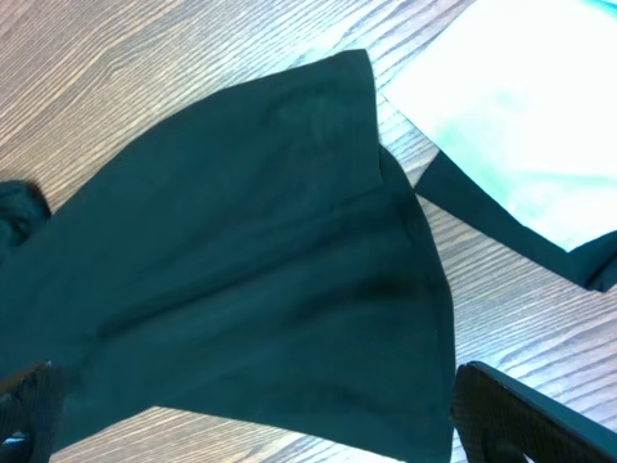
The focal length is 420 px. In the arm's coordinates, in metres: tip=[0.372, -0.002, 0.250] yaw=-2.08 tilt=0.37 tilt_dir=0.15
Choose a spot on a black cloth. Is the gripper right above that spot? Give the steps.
Black cloth: pixel (599, 263)
Going straight down, the gripper lands at: (330, 230)
Error right in the image ≈ 0.190 m
Error up in the image ≈ -0.016 m
Image right, in the arm's axes = (cos(yaw), sin(yaw)) = (cos(-2.08), sin(-2.08)) = (-0.487, -0.873)
Image up, in the arm's axes = (-sin(yaw), cos(yaw)) = (0.873, -0.487)
Move = error right · image right + error up · image up = 0.190 · (-0.487, -0.873) + (-0.016) · (0.873, -0.487) = (-0.106, -0.158) m
Target = tip + move = (0.372, -0.002) + (-0.106, -0.158) = (0.266, -0.160) m
Distance to move = √((-0.106)² + (-0.158)²) = 0.190 m
Lined up (within 0.02 m)? 0.190 ≥ 0.02, so no
